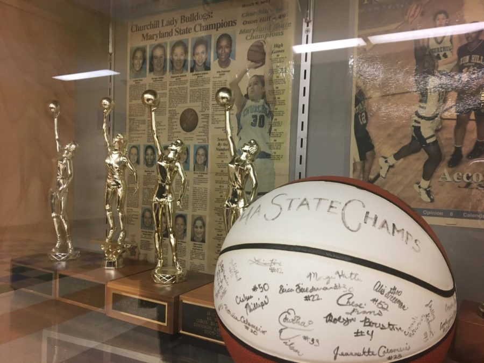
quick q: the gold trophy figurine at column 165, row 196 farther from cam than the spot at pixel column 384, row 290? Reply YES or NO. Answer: YES
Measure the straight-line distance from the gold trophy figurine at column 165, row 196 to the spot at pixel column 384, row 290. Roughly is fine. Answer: Around 37 cm, point to point.
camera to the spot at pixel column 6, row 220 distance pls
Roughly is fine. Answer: Somewhere near 86 cm.
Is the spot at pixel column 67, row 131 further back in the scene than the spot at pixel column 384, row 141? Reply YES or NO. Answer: YES
